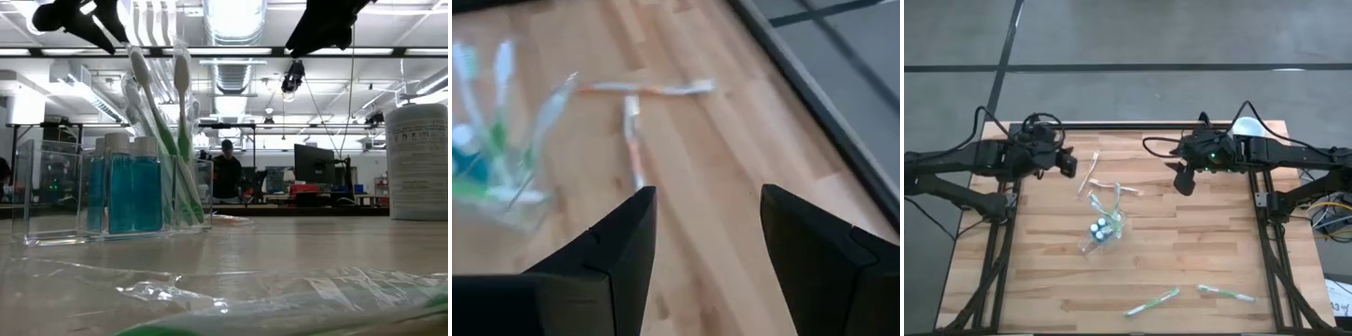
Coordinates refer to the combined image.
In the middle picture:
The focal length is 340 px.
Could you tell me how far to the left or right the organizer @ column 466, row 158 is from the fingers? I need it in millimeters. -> 212 millimeters left, roughly.
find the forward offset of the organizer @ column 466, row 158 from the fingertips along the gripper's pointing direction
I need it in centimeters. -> Close to 19.5 centimeters.
